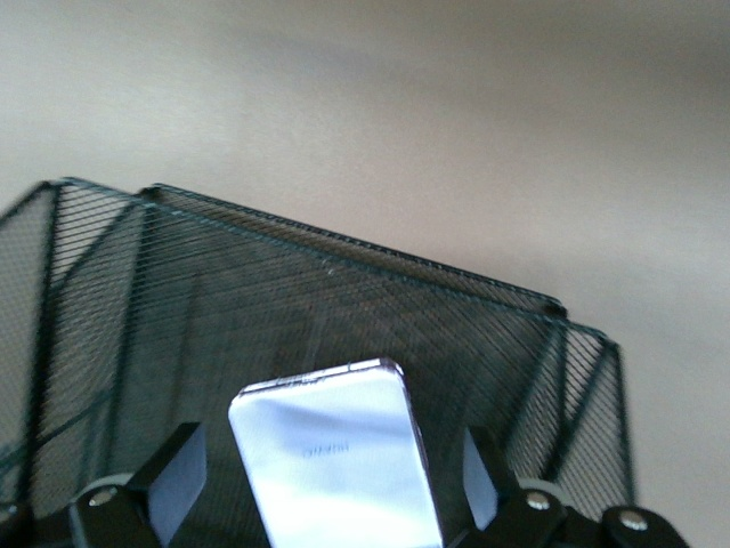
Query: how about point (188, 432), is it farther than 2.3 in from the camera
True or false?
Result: true
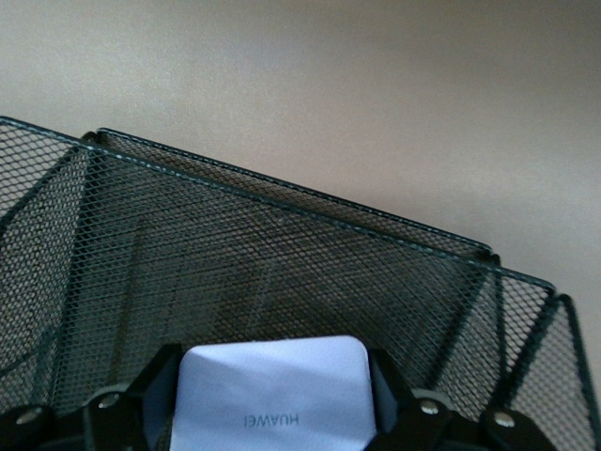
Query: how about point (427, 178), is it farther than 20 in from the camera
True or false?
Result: false
